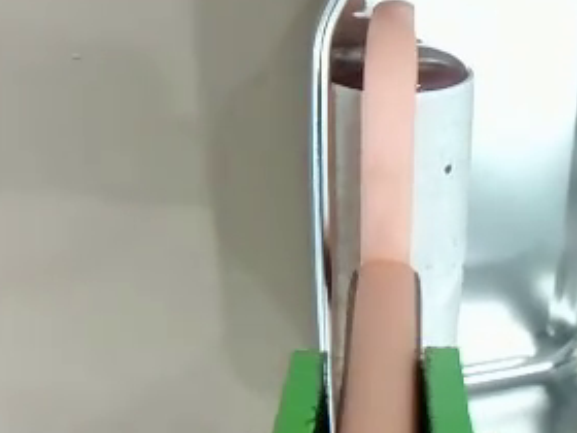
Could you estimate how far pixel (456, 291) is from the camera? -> 0.216 m
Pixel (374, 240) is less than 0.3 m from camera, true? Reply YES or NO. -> YES
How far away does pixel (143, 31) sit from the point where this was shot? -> 0.216 m
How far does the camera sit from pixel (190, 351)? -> 0.267 m
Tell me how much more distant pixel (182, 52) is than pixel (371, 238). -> 0.051 m
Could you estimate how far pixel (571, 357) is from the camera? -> 0.281 m
